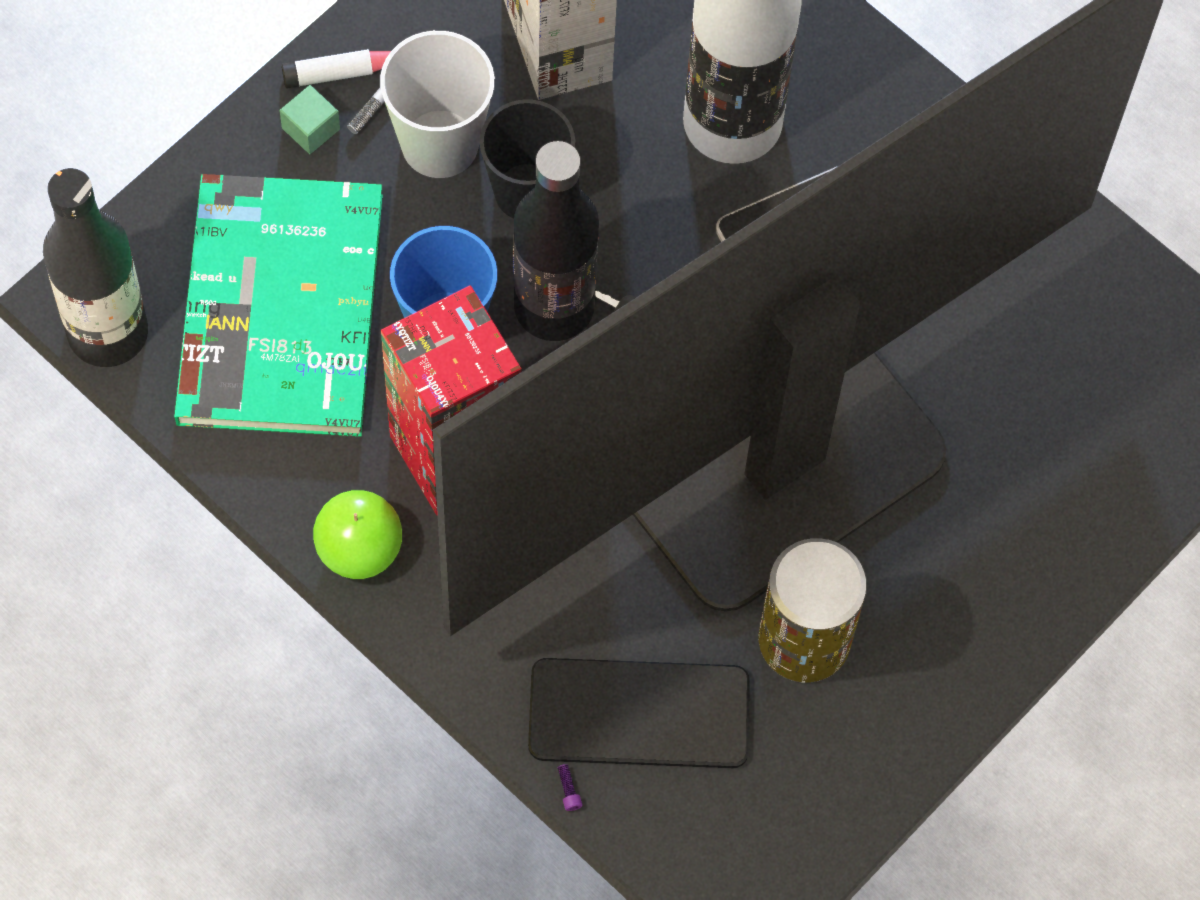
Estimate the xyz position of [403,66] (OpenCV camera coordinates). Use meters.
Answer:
(-0.145, -0.283, 2.511)

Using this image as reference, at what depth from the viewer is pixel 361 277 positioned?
8.229 ft

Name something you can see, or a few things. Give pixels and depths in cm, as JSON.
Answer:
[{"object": "cup", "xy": [519, 147], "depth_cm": 254.2}, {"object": "bottle", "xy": [555, 249], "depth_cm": 237.6}]

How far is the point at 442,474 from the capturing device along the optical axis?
2066 mm

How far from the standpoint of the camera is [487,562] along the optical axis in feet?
7.411

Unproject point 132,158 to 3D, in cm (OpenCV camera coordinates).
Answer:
(-48.8, -30.5, 355.2)

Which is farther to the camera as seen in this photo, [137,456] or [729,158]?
[137,456]

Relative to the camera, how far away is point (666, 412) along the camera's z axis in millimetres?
2241

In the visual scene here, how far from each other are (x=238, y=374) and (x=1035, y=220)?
58.6 centimetres

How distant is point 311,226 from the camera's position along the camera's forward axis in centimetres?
252.3

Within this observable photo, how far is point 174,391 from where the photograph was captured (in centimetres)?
248.9

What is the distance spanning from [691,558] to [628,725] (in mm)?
133

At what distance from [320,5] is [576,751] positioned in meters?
1.449

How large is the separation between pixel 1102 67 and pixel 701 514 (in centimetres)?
45.0

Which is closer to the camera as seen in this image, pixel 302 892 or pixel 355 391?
pixel 355 391

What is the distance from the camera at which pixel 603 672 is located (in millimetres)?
2405

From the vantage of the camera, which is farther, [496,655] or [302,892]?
[302,892]

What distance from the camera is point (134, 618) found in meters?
3.358
